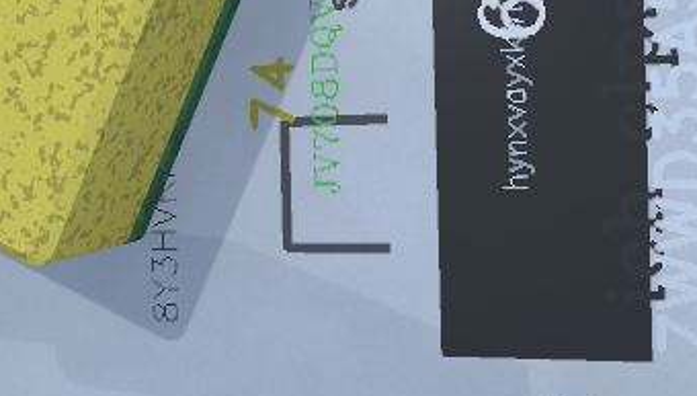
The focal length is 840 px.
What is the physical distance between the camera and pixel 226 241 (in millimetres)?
163

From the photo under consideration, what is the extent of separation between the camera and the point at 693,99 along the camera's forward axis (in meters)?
0.14

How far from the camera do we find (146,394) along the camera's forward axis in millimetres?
168

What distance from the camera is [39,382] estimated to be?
6.81 inches

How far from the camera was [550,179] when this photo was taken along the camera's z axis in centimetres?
14.9

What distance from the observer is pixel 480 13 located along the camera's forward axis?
150 mm
